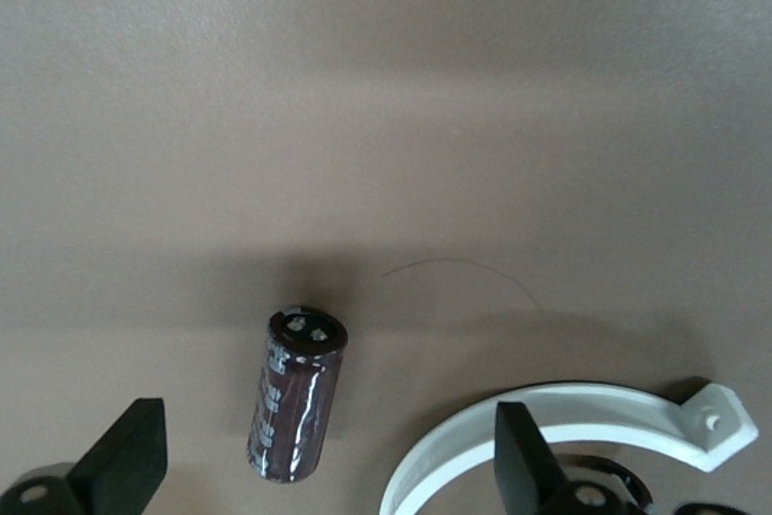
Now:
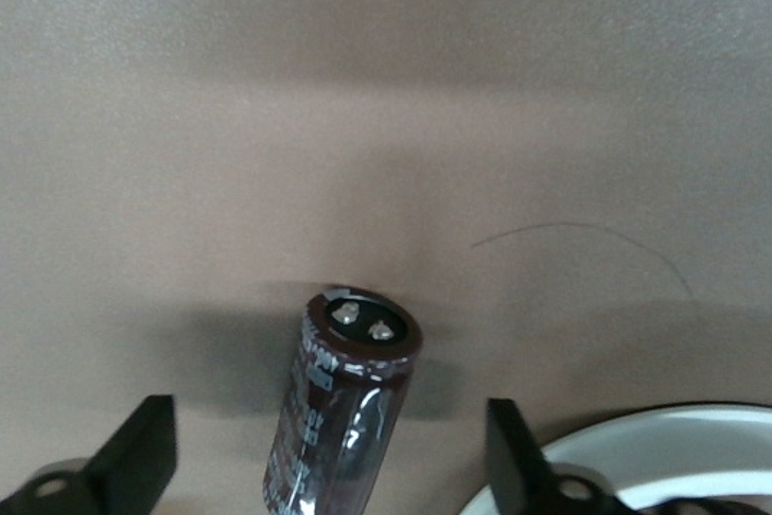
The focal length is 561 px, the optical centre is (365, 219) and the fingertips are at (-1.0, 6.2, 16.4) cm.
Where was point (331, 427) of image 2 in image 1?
[287, 400]
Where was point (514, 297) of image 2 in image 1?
[414, 309]
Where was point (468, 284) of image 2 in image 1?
[381, 301]
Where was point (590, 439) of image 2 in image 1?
[480, 410]
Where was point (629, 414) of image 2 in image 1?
[506, 392]
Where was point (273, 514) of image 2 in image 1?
[252, 465]
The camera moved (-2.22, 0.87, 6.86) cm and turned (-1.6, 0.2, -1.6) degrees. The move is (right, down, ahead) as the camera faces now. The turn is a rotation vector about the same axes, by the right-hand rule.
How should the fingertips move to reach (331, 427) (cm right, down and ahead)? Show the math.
In image 1: (287, 400)
Lens distortion: small
Corrected for the turn = (287, 400) rotated by (1.6, -0.2, 1.6) degrees = (281, 381)
Parallax in x = 281 - 331 = -50 px
Pixels from centre = 281 - 365 = -84 px
Depth = (focal length * move right - pixels from centre * move ahead) / parallax = (561 * (-2.22) - (-84) * 6.86) / (-50) = (-1245.42 - (-576.24)) / (-50) = -669.18 / (-50) = 13.4 cm
Right of the camera = (x - centre x) * depth / focal length = (331 - 365) * 13.4 / 561 = -0.8 cm
Down from the camera = (y - centre y) * depth / focal length = (427 - 219) * 13.4 / 561 = 5.0 cm
Offset = (right, down, depth) - fingertips = (-0.8, 5.0, 13.4) - (-1.0, 6.2, 16.4) = (0.2, -1.2, -3.0) cm
Would the fingertips close on that exact spot? maybe
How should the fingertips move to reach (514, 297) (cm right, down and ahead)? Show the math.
In image 1: (414, 309)
Lens distortion: small
Corrected for the turn = (414, 309) rotated by (1.6, -0.2, 1.6) degrees = (410, 294)
Parallax in x = 410 - 514 = -104 px
Pixels from centre = 410 - 365 = 45 px
Depth = (focal length * move right - pixels from centre * move ahead) / parallax = (561 * (-2.22) - 45 * 6.86) / (-104) = (-1245.42 - 308.7) / (-104) = -1554.12 / (-104) = 14.9 cm
Right of the camera = (x - centre x) * depth / focal length = (514 - 365) * 14.9 / 561 = 4.0 cm
Down from the camera = (y - centre y) * depth / focal length = (297 - 219) * 14.9 / 561 = 2.1 cm
Offset = (right, down, depth) - fingertips = (4.0, 2.1, 14.9) - (-1.0, 6.2, 16.4) = (5.0, -4.1, -1.5) cm
Would the fingertips close on that exact spot? no
